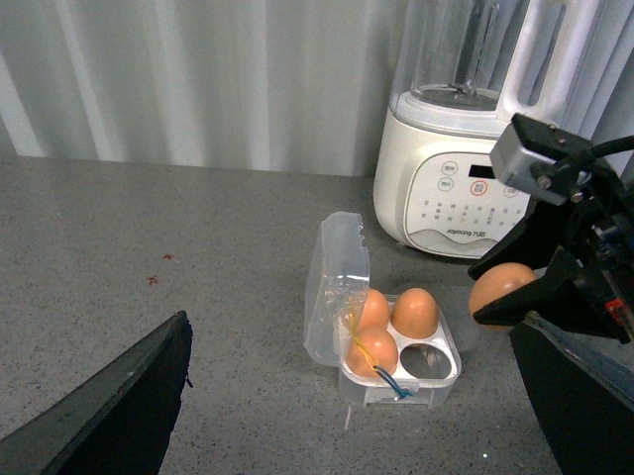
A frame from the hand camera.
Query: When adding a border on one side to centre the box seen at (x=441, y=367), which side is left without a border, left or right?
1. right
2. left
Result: 2. left
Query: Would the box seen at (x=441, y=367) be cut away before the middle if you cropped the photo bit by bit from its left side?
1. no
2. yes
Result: 1. no
